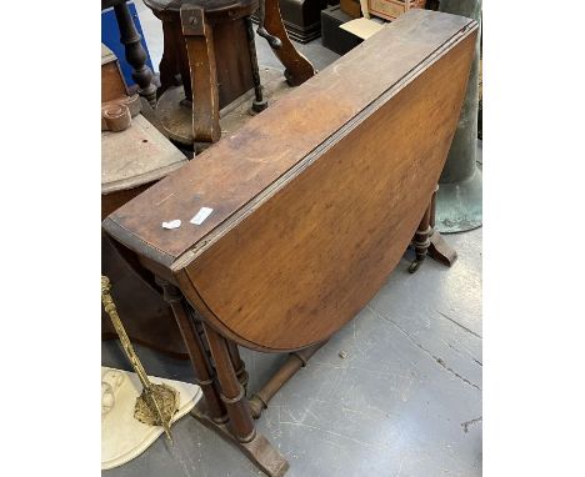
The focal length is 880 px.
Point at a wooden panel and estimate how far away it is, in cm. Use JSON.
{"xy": [311, 190], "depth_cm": 175.2}
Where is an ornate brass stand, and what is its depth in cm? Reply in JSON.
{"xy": [151, 393], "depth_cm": 213.3}
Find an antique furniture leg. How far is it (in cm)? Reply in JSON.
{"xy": [195, 352], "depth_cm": 189.3}
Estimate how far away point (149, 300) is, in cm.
237.4
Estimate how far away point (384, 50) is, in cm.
198.9
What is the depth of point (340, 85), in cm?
189.3
